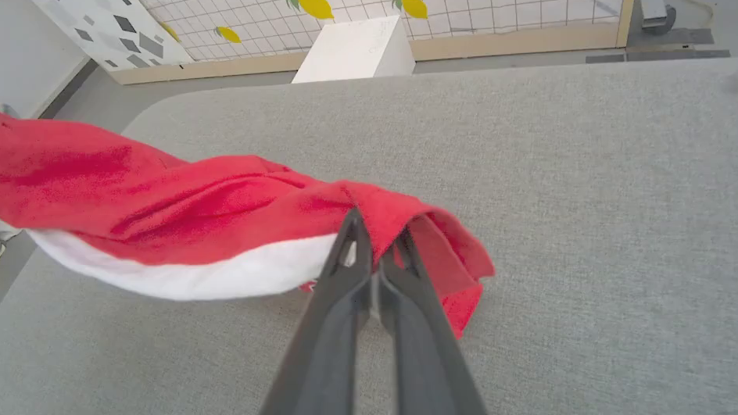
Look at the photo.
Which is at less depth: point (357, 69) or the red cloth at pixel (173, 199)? the red cloth at pixel (173, 199)
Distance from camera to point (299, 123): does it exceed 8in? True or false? true
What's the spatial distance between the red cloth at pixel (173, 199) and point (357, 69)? 28.4in
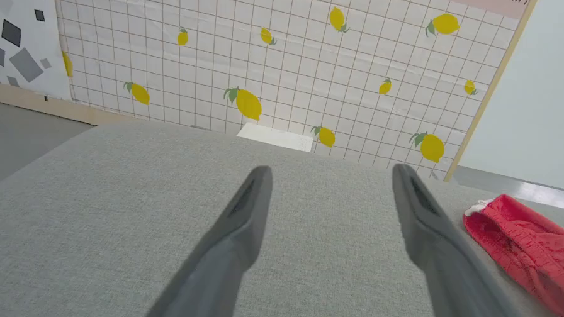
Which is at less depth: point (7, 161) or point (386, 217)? point (386, 217)
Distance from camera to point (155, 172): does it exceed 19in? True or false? false
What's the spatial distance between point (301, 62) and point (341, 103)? 6.6in
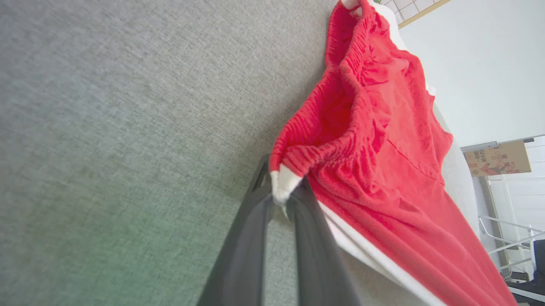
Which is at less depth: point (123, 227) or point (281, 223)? point (123, 227)
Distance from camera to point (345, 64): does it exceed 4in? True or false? true
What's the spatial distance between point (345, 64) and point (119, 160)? 6.1in
